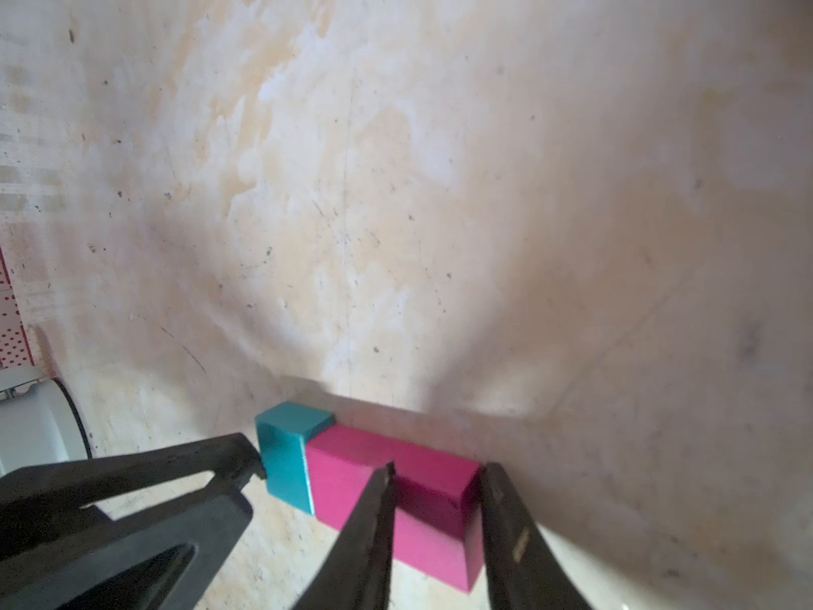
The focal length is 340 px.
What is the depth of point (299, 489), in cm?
12.9
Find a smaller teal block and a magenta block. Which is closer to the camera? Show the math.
Smaller teal block: pixel (289, 424), depth ≈ 12.9 cm
Magenta block: pixel (438, 509), depth ≈ 9.4 cm
Depths: 9.4 < 12.9
Closer to the camera: magenta block
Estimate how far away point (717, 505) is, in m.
0.072
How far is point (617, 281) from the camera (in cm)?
7.4
